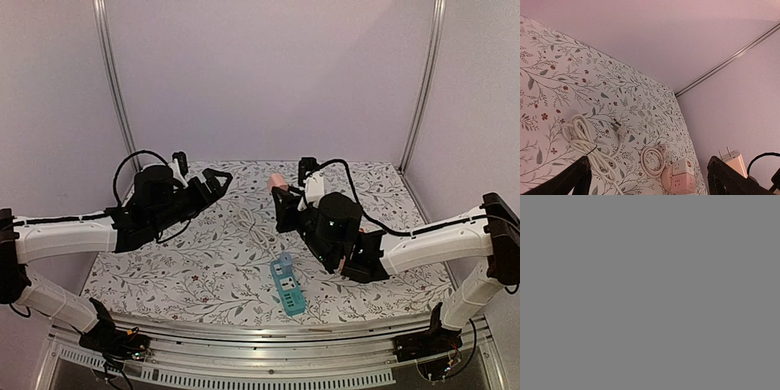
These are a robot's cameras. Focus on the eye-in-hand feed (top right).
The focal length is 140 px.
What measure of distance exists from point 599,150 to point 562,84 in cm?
20.1

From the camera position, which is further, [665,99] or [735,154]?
[665,99]

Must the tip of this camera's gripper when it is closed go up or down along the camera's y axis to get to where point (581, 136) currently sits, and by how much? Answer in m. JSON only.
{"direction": "down", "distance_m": 0.037}

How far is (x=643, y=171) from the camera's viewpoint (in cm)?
37.8

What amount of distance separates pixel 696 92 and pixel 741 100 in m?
0.304

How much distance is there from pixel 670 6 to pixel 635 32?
0.164m

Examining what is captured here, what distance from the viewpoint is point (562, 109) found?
29.4 cm

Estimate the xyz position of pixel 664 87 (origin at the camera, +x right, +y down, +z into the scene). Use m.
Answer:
(0.098, -0.050, 0.839)

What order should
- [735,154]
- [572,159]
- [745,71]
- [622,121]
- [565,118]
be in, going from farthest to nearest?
1. [745,71]
2. [622,121]
3. [565,118]
4. [572,159]
5. [735,154]

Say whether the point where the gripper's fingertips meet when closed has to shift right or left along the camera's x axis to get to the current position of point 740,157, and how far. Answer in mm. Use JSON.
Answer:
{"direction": "right", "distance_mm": 123}

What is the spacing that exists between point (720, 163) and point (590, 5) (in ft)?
1.640

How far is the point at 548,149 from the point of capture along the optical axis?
0.720 ft

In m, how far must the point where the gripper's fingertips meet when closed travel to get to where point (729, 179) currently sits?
0.057

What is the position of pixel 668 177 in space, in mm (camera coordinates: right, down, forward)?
(67, 272, 402)

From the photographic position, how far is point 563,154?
23.9 centimetres

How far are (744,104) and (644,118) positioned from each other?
0.563m

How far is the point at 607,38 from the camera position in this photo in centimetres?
48.9

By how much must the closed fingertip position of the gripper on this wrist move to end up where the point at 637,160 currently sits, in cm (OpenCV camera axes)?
(-3.4, 14.5, 29.5)

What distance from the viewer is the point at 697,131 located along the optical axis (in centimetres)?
79.4

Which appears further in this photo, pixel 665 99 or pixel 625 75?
pixel 665 99

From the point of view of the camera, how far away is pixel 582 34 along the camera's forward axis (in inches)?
17.32

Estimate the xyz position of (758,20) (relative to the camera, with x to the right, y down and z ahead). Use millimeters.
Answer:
(606, -411, 514)

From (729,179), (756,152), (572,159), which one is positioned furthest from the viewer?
(756,152)

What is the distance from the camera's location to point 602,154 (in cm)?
30.2

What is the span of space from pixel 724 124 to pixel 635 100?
20.79 inches

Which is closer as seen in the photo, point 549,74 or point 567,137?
point 567,137

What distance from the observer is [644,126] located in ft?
1.644
